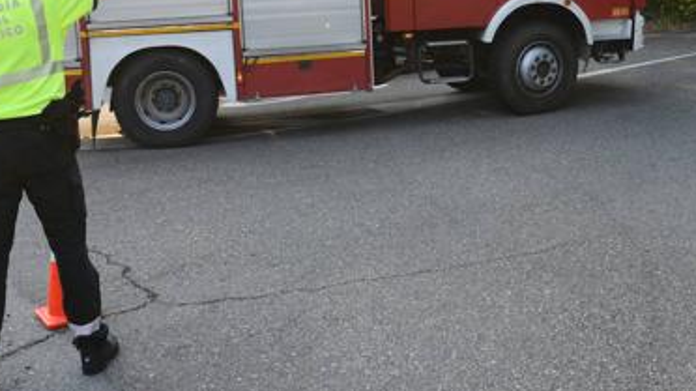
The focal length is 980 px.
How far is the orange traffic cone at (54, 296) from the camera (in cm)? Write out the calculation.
Endpoints: (52, 256), (64, 328)
Physical size ≈ 34.4 cm
Size in pixels = √((64 - 52)² + (328 - 256)²) = 73 px
Distance = focal length · physical size / size in pixels = 980 · 34.4 / 73 = 461.8 cm
